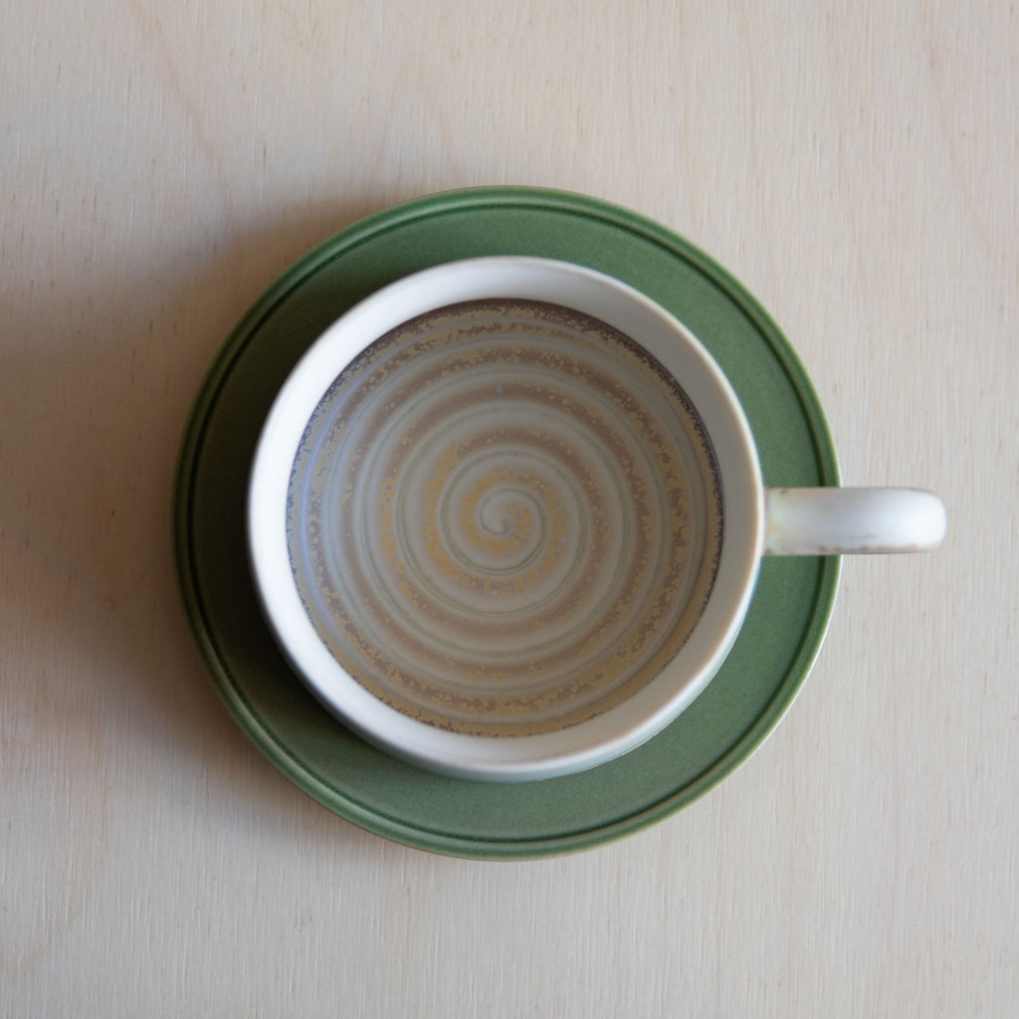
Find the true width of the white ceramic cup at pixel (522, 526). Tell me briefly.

roughly 99 millimetres

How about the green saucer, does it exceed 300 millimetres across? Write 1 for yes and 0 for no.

0

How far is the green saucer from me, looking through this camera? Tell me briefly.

Around 273 millimetres.

